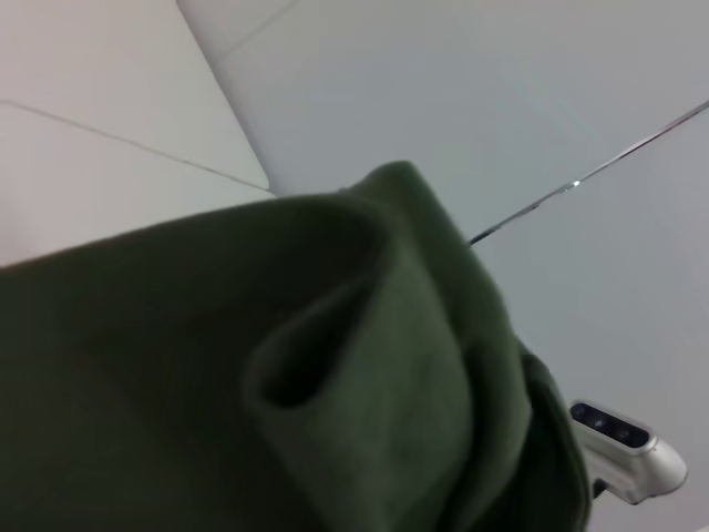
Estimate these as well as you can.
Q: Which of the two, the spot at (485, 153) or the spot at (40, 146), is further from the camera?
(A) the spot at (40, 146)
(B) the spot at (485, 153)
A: (B) the spot at (485, 153)
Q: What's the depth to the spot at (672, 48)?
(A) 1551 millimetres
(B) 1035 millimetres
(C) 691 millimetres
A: (C) 691 millimetres
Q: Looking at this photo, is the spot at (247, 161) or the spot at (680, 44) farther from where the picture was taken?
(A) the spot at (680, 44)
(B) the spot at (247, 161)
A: (B) the spot at (247, 161)
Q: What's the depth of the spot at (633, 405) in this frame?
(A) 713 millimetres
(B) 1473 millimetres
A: (A) 713 millimetres
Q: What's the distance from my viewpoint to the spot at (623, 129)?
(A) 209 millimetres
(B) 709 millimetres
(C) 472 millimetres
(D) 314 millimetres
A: (B) 709 millimetres
